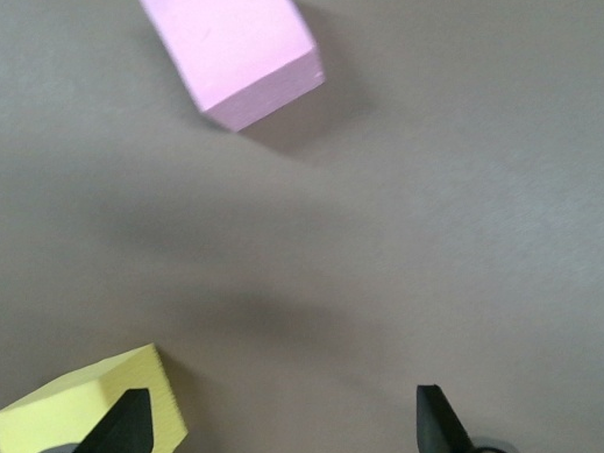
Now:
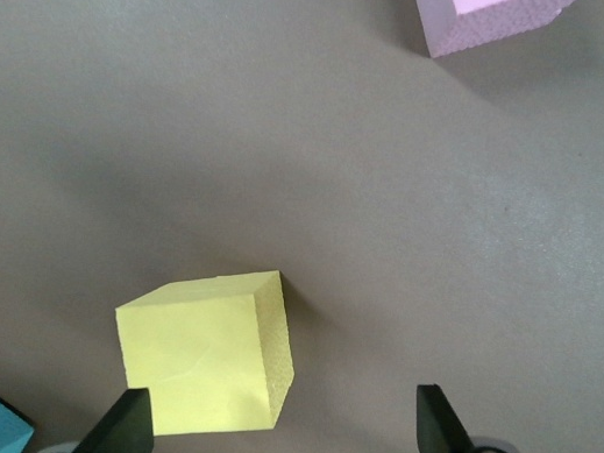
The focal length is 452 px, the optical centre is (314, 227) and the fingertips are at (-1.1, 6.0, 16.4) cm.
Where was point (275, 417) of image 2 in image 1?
out of view
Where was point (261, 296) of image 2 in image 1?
[114, 376]
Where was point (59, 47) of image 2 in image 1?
out of view
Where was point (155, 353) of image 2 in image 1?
[26, 450]
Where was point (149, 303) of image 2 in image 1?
[16, 406]
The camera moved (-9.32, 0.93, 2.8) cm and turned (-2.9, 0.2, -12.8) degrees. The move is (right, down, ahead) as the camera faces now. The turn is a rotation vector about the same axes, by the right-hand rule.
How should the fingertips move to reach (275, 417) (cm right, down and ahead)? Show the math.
In image 1: out of view, so can't triangulate
Depth by eye ≈ 19.9 cm
Right of the camera = (x − centre x) × depth / focal length = (275 − 314) × 19.9 / 452 = -1.7 cm
Down from the camera = (y − centre y) × depth / focal length = (417 − 227) × 19.9 / 452 = 8.4 cm
From the fingertips = (right, down, depth) − fingertips = (-1.7, 8.4, 19.9) − (-1.1, 6.0, 16.4) = (-0.6, 2.4, 3.5) cm
Is that point where the fingertips would close? no
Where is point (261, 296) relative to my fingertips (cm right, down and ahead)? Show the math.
In image 1: (114, 376)
Lens distortion: small
Corrected for the turn = (114, 376) rotated by (2.9, -0.2, 12.8) degrees = (89, 304)
Disparity in x = 89 − 261 = -172 px
Pixels from centre = 89 − 314 = -225 px
Depth = (focal length × move right − pixels from centre × move ahead) / disparity = (452 × (-9.32) − (-225) × 2.8) / (-172) = (-4212.64 − (-630)) / (-172) = -3582.64 / (-172) = 20.8 cm
Right of the camera = (x − centre x) × depth / focal length = (261 − 314) × 20.8 / 452 = -2.4 cm
Down from the camera = (y − centre y) × depth / focal length = (296 − 227) × 20.8 / 452 = 3.2 cm
From the fingertips = (right, down, depth) − fingertips = (-2.4, 3.2, 20.8) − (-1.1, 6.0, 16.4) = (-1.3, -2.8, 4.4) cm
Is that point where the fingertips would close? no
